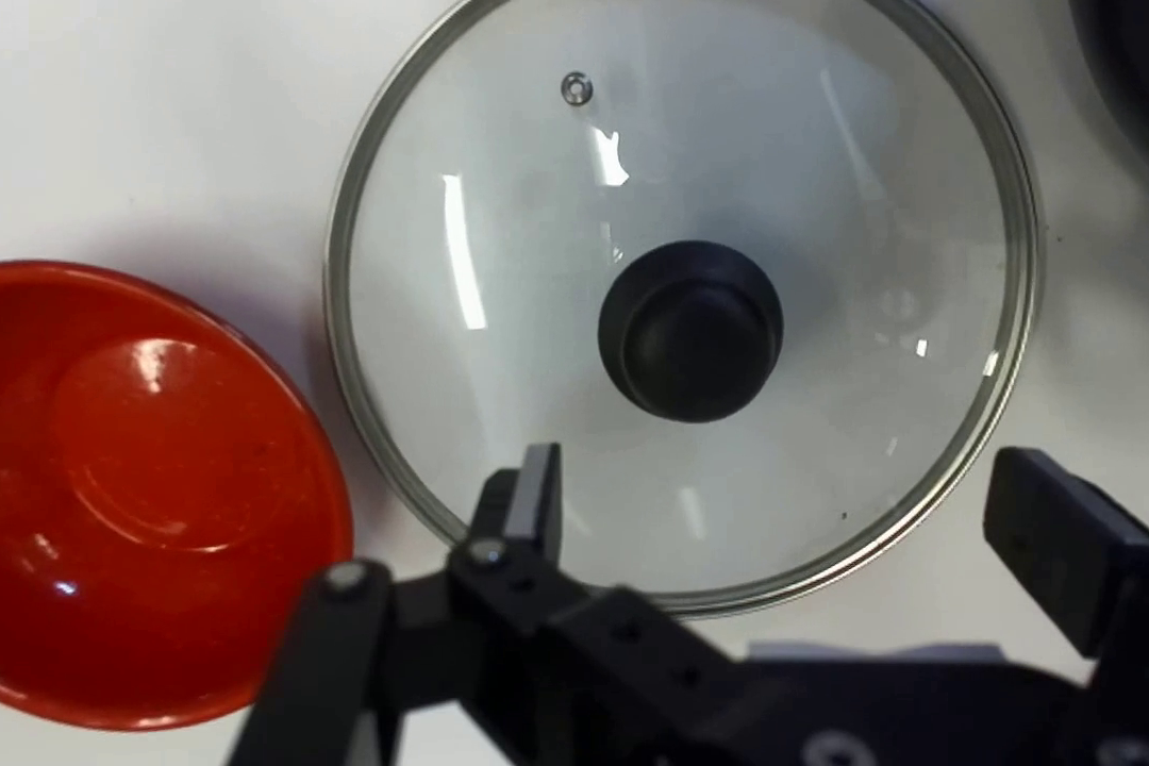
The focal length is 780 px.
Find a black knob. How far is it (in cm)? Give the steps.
Position in the image: (693, 326)
Edge pixels: (598, 331), (782, 331)
Span in the image = 782 - 598 = 184 px
Real span: about 5.7 cm
Distance = focal length * real span / span in the image = 780 * 5.7 / 184 = 24.2 cm
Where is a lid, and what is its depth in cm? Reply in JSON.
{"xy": [683, 248], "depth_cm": 24.7}
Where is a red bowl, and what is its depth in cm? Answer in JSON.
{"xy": [149, 509], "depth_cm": 29.9}
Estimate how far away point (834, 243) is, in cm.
27.9
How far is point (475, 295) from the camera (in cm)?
28.1
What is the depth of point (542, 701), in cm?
10.1
